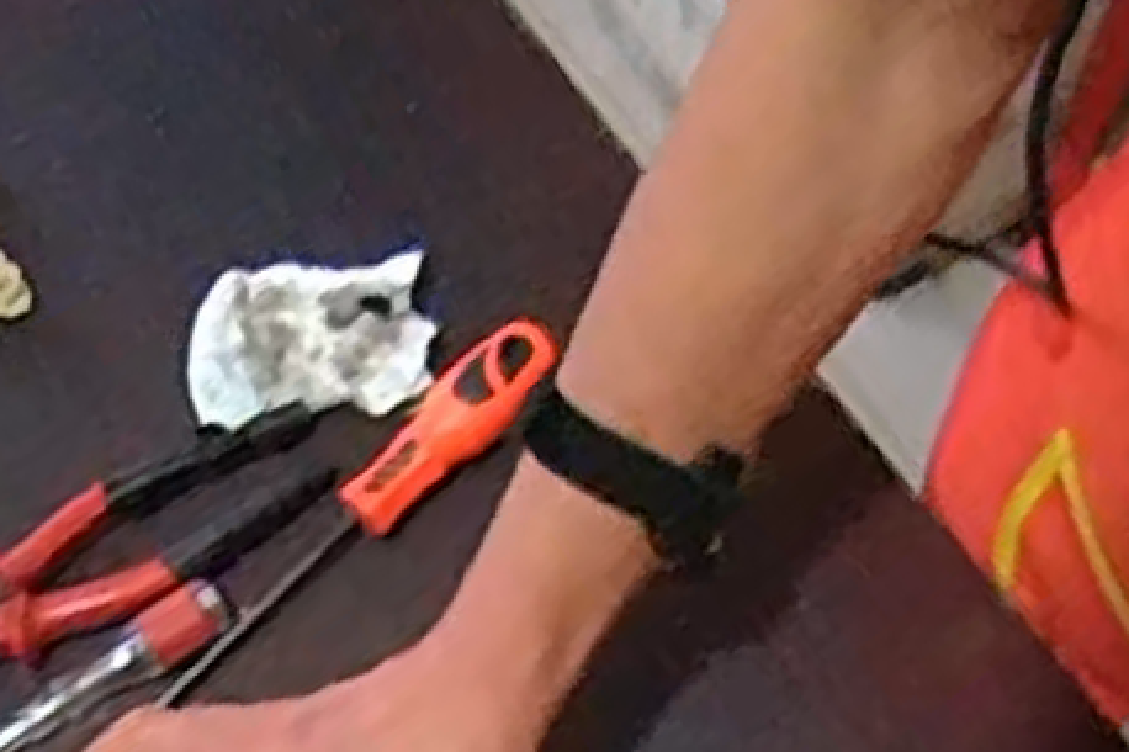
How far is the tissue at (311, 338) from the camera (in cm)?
70.7
